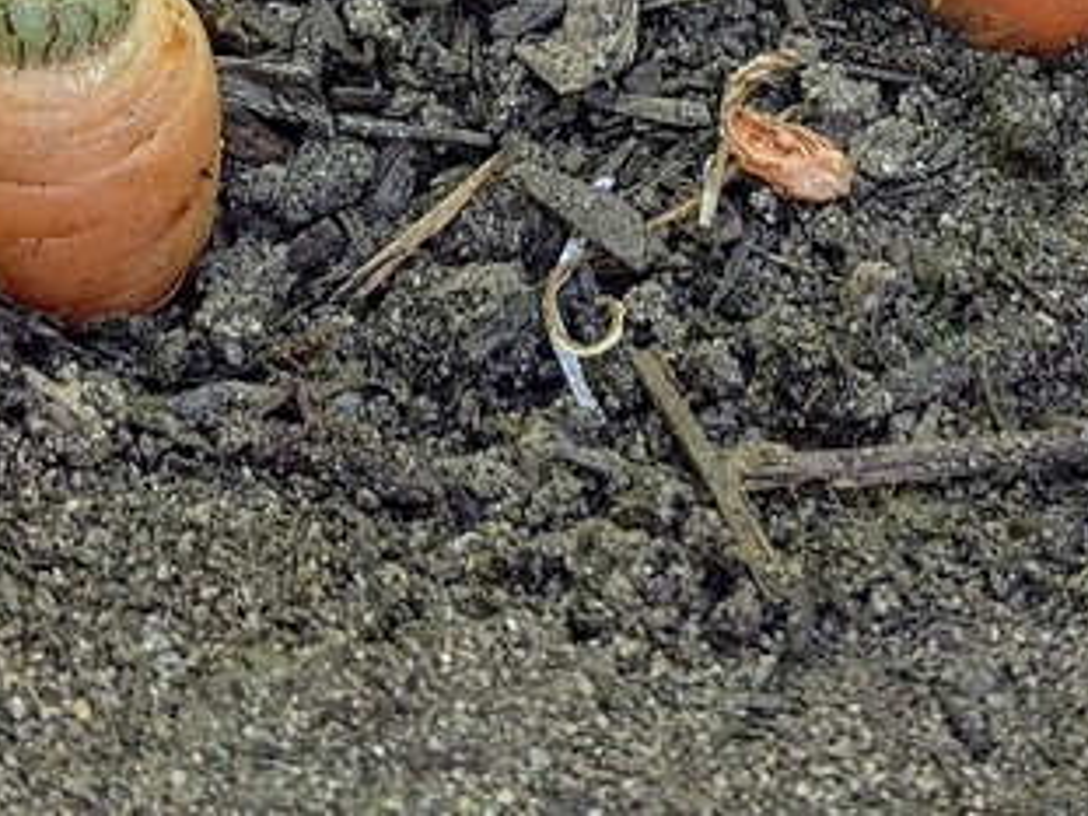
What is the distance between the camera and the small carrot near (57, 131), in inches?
13.2 in

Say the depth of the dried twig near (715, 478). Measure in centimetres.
33.5 cm

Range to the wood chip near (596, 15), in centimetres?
37.9 cm

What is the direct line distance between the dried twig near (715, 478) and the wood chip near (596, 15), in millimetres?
65 mm

